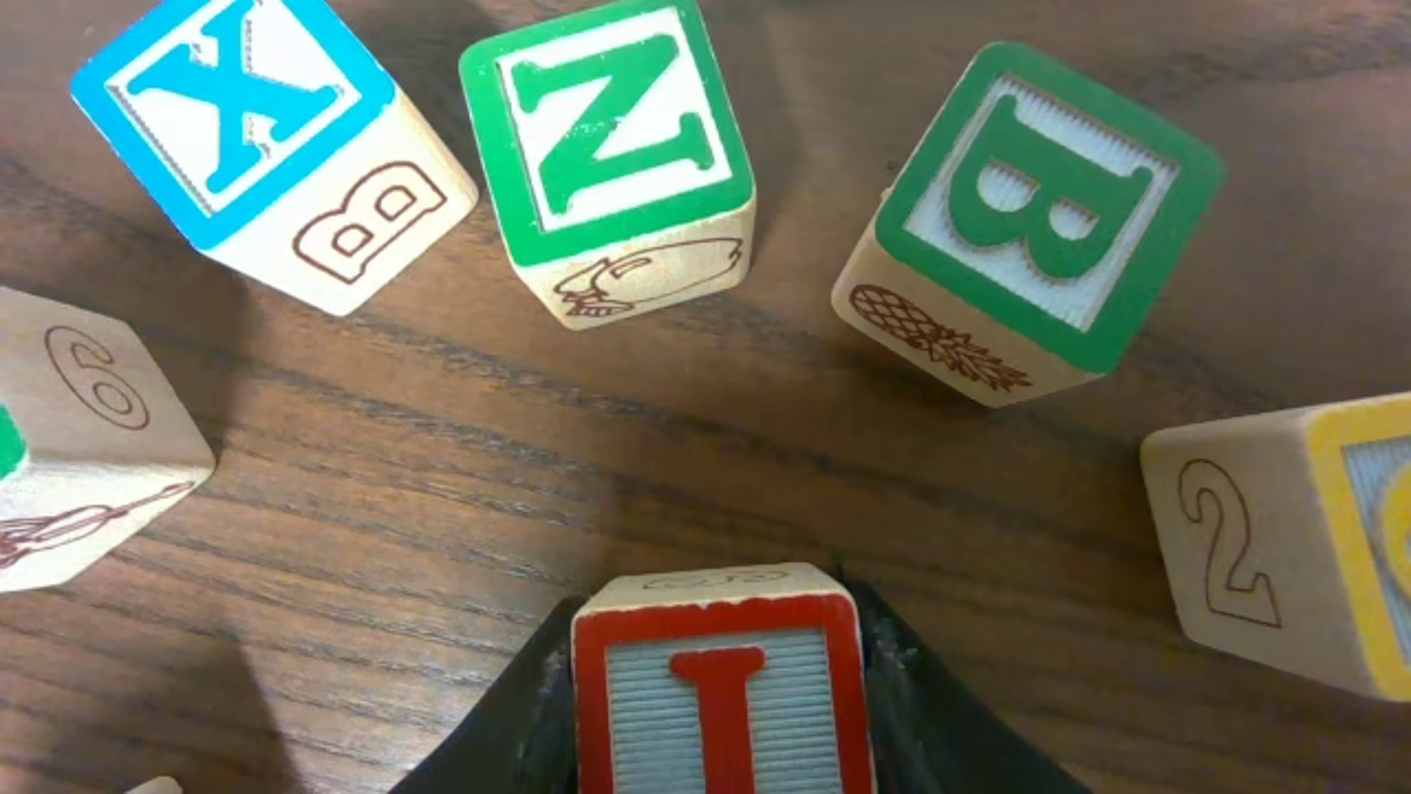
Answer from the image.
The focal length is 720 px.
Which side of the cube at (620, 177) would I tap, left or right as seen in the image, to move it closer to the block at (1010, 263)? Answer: left
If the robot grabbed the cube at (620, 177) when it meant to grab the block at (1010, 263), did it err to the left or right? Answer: left
